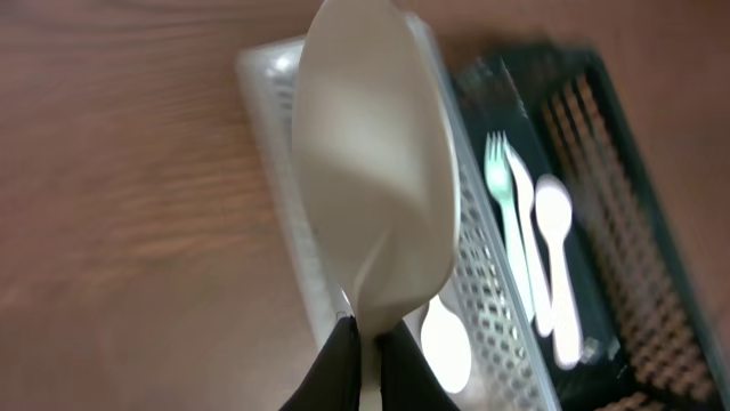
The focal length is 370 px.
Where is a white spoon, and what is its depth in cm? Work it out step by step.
Position in the image: (553, 207)
Opposite edges: (551, 176), (566, 369)
Size in pixels = sqrt((566 - 551)**2 + (369 - 176)**2) = 194 px
True size ~ 16.4 cm
Distance from the camera = focal length * true size / size in pixels = 370 * 16.4 / 194 = 31.3 cm
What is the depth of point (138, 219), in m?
0.301
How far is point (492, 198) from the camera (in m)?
0.324
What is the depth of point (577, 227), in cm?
32.5
